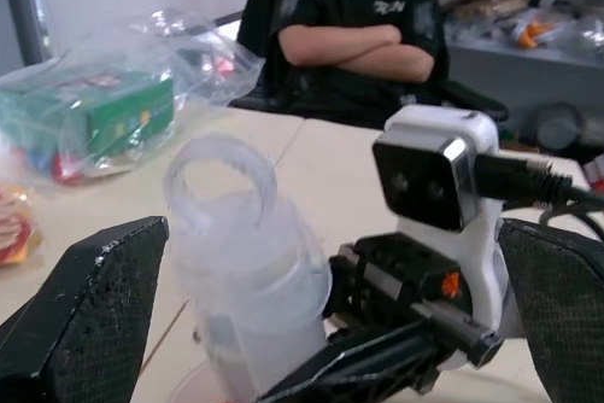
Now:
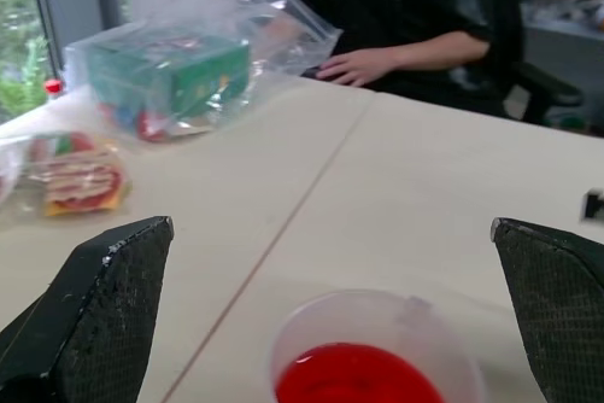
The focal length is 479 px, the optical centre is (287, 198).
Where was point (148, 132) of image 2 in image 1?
[64, 175]
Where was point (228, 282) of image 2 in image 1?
hidden
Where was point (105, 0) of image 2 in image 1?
[25, 38]
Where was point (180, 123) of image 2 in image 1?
[98, 164]
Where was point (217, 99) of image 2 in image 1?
[138, 136]
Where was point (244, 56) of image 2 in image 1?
[166, 90]
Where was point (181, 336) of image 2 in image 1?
hidden
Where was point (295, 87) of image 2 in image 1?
[222, 118]
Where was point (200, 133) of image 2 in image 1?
[121, 172]
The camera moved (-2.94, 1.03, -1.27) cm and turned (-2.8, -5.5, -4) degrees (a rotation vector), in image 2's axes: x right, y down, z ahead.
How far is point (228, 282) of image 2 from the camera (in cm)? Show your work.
Match in image 1: hidden, so can't triangulate
Depth ≈ 37.9 cm
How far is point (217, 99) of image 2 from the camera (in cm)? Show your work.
Match in image 1: (138, 136)
Lens distortion: small
With the camera's turn undone = (138, 136) rotated by (2.8, 5.5, 4) degrees = (191, 105)
Parallax in x = 191 − 217 = -26 px
Pixels from centre = 191 − 287 = -96 px
Depth = (focal length × move right − pixels from centre × move ahead) ÷ parallax = (479 × (-2.94) − (-96) × (-1.27)) ÷ (-26) = (-1408.26 − 121.92) ÷ (-26) = -1530.18 ÷ (-26) = 58.9 cm
